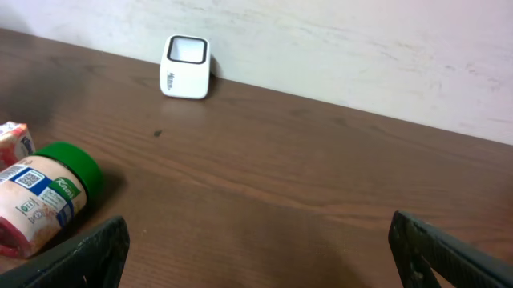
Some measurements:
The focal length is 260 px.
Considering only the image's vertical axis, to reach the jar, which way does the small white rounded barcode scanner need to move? Down.
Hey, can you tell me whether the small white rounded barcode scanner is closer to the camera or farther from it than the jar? Farther.
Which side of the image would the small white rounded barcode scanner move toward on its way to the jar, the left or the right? Left.
